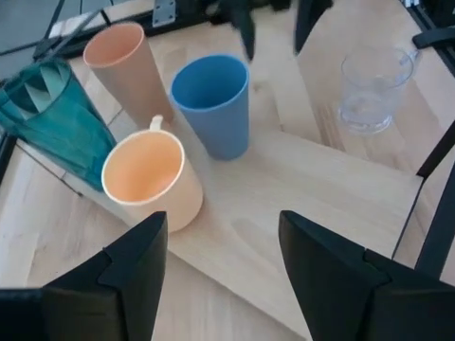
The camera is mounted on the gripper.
how much left or right till im lined up with the cream handled ceramic mug seen at <151, 184>
Use centimeters. Positive means left.
=> +6.3
Check whether the blue cup seen at <209, 85> sits less than 11 cm away from the jaw tips. (Y/N)
=> N
How far in front of the end effector tip, along its axis, is the cream handled ceramic mug seen at <151, 184> in centimeters?
=> 22.8
